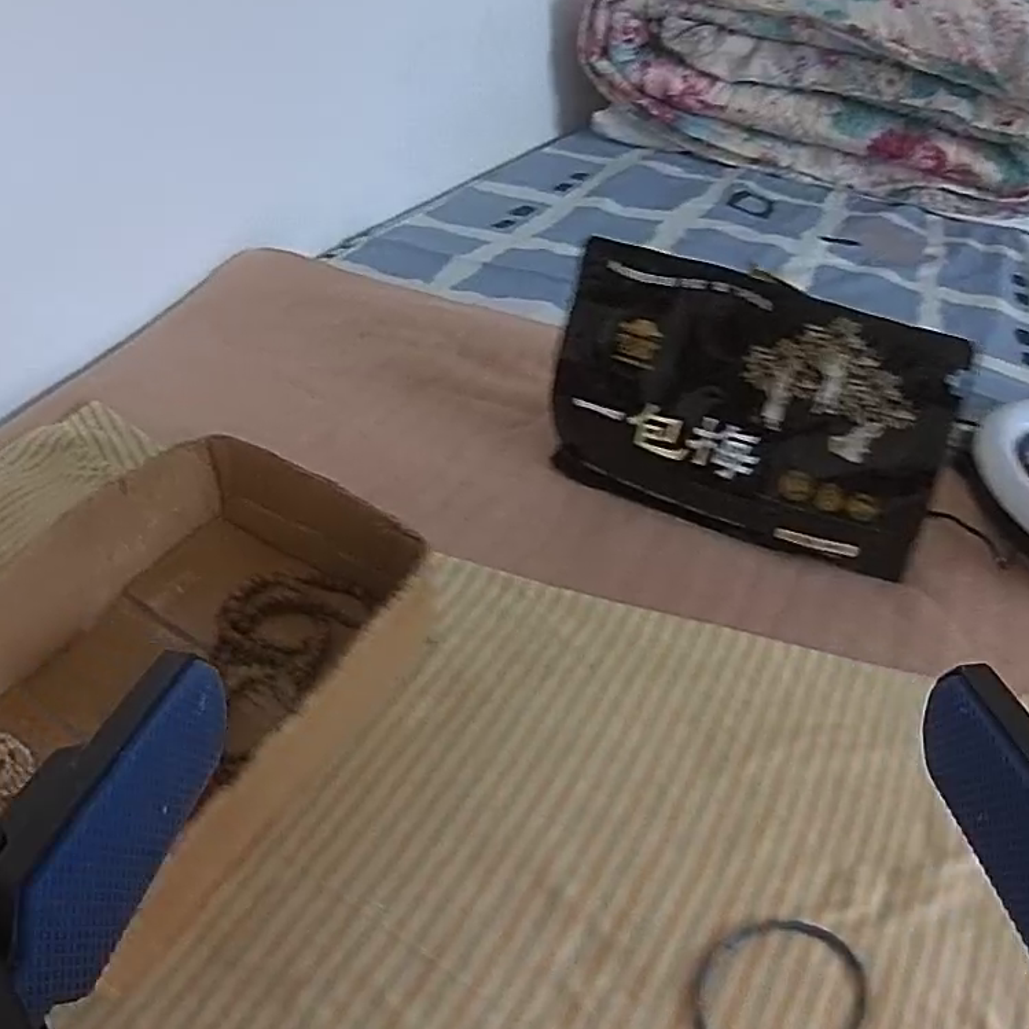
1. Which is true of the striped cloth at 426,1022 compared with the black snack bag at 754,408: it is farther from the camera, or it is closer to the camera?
closer
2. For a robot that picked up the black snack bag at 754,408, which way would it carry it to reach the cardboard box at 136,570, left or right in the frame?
left
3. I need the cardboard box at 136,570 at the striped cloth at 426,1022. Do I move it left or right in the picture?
right
